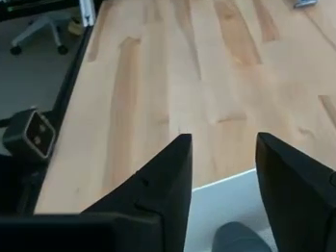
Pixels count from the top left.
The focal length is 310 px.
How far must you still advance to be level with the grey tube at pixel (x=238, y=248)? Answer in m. 0.061 meters
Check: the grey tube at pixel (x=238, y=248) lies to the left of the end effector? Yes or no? No
